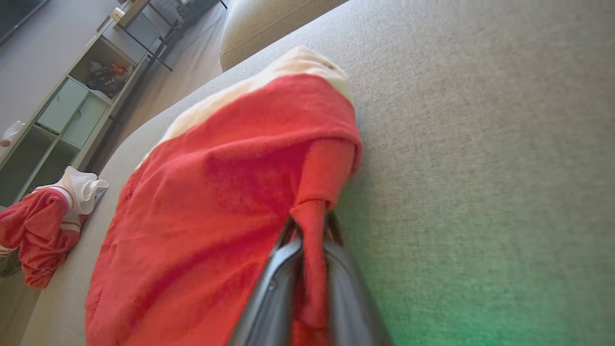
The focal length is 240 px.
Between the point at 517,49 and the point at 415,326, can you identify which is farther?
the point at 517,49

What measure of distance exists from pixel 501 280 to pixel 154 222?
0.466ft

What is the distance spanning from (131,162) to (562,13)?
0.425 metres

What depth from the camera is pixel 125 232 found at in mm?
123

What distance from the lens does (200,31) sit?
209.1 centimetres

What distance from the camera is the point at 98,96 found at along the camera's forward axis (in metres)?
1.811

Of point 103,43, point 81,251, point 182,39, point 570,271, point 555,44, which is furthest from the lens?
point 182,39

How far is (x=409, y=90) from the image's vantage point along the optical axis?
0.122 m

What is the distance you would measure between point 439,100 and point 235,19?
1.734 ft

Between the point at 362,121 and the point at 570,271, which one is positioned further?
the point at 362,121

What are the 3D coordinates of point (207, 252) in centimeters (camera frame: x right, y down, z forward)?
(-4.3, 2.6, 10.1)

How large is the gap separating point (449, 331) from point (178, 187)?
120 millimetres

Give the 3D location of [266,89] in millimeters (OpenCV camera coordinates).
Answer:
(-19, -46, 107)

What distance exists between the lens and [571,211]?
0.071 m

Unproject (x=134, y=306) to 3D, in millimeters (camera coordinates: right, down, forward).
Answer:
(-77, 51, 103)

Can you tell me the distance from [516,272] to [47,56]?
3.055 metres

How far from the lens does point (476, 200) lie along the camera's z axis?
0.086 m

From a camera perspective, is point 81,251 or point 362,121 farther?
point 81,251

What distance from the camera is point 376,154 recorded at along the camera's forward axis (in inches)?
4.54

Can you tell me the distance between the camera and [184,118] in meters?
0.138

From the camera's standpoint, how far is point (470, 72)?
0.108 meters

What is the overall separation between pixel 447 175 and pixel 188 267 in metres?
0.115

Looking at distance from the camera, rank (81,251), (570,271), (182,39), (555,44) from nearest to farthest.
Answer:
(570,271), (555,44), (81,251), (182,39)
